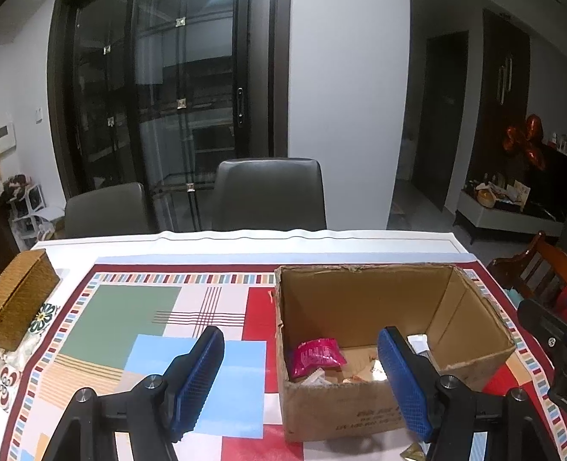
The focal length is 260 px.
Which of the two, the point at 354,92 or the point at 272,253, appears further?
the point at 354,92

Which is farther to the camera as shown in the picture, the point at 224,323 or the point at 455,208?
the point at 455,208

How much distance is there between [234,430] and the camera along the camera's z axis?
0.792 ft

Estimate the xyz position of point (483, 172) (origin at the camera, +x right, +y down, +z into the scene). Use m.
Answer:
(1.901, -0.633, 1.954)

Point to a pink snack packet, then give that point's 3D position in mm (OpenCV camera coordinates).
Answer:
[319,356], at (43, 153, 292)

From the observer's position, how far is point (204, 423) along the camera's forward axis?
24.7 cm

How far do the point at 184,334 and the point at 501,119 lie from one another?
2.81m

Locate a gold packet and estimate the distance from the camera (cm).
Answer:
(414, 456), 18.8 cm

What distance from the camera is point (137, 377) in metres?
0.29

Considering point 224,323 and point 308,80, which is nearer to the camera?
point 224,323

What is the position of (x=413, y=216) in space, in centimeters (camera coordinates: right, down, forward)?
(128.5, -16.5, 239.5)

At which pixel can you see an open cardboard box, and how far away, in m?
(466, 313), 0.252 m

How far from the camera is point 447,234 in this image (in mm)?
654

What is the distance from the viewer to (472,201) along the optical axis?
6.222ft

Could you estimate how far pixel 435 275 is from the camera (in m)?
0.29

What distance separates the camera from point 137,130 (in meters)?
1.32

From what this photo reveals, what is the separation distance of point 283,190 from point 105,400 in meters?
0.85

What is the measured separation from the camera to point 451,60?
202.5 cm

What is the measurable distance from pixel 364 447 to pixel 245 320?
0.27 meters

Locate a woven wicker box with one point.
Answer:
(16, 298)

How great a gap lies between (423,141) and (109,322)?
11.745 ft
